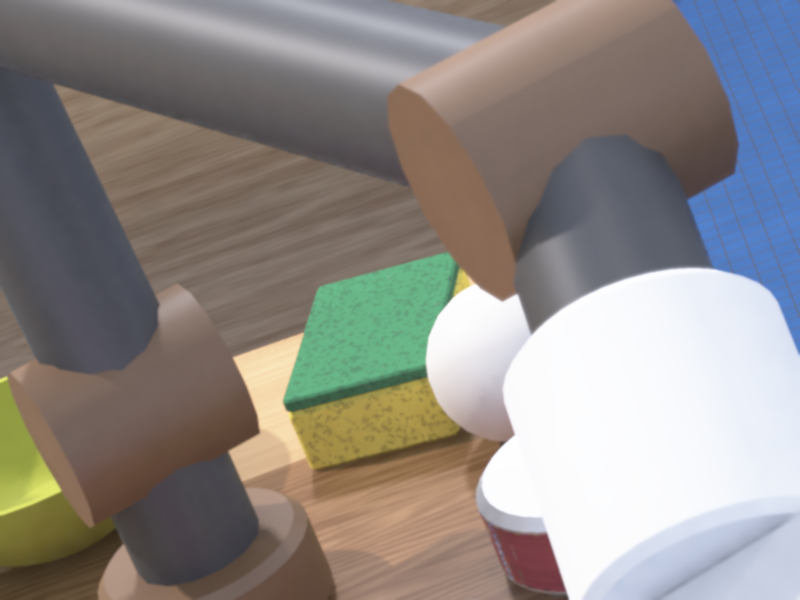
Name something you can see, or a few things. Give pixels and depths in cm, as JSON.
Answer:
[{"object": "sponge", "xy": [371, 363], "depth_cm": 118.6}]

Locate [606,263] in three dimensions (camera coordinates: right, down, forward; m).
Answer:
(0.051, -0.009, 0.730)

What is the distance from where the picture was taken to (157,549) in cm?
107.5

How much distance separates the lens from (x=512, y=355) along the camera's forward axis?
44.09 inches

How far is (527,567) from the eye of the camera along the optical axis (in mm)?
1045

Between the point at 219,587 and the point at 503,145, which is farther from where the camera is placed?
the point at 219,587

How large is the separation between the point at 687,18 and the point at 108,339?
2.52 m

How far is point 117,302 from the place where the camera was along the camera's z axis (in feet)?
3.42

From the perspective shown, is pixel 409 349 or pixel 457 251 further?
pixel 409 349

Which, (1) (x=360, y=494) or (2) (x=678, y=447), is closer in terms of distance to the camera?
(2) (x=678, y=447)

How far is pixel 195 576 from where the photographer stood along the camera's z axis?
107.9cm

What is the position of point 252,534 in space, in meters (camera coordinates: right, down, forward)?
(-0.055, 0.087, 1.090)

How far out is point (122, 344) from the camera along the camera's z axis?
3.431ft

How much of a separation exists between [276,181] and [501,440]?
0.36 metres

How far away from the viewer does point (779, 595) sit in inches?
26.58

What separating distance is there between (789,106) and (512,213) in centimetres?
246.5

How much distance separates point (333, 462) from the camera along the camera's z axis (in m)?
1.19

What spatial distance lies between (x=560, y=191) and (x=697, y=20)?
277.1 centimetres
